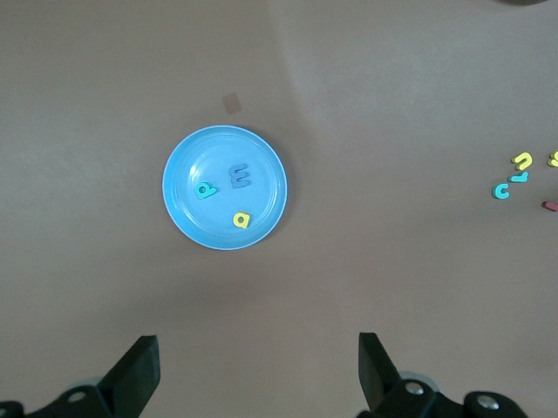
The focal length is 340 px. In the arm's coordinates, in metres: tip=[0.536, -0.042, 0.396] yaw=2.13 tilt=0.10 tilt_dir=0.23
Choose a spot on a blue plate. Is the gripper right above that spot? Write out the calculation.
Blue plate: pixel (223, 176)
Where the gripper would land: (282, 209)
Error right in the picture ~ -0.095 m
Error up in the picture ~ 0.052 m
Picture right, in the arm's axes = (cos(yaw), sin(yaw)) = (cos(2.13), sin(2.13)) = (-0.531, 0.848)
Picture up, in the arm's axes = (-sin(yaw), cos(yaw)) = (-0.848, -0.531)
Move = error right * picture right + error up * picture up = -0.095 * (-0.531, 0.848) + 0.052 * (-0.848, -0.531) = (0.006, -0.108) m
New position = tip + move = (0.536, -0.042) + (0.006, -0.108) = (0.542, -0.150) m
Length of the move = sqrt(0.006**2 + (-0.108)**2) = 0.108 m
Lined up (within 0.02 m)? 0.108 >= 0.02, so no
